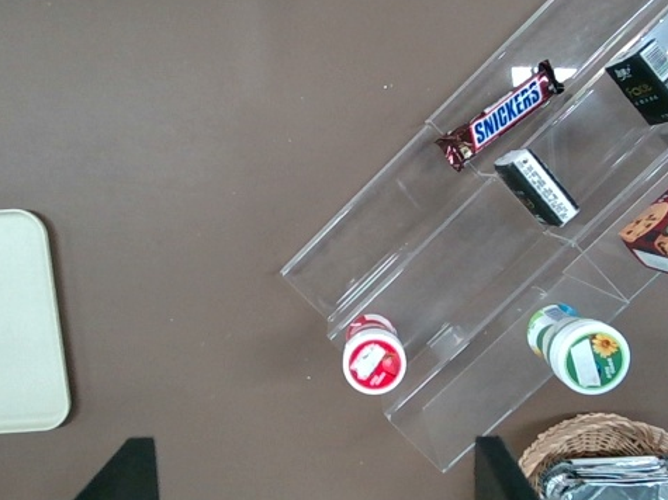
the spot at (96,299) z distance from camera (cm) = 64.4
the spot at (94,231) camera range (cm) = 63.6
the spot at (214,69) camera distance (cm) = 61.0
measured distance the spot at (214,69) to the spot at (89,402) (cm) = 40.5
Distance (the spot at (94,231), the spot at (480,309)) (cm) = 43.9
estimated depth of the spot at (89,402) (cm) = 65.8
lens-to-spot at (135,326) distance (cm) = 64.5
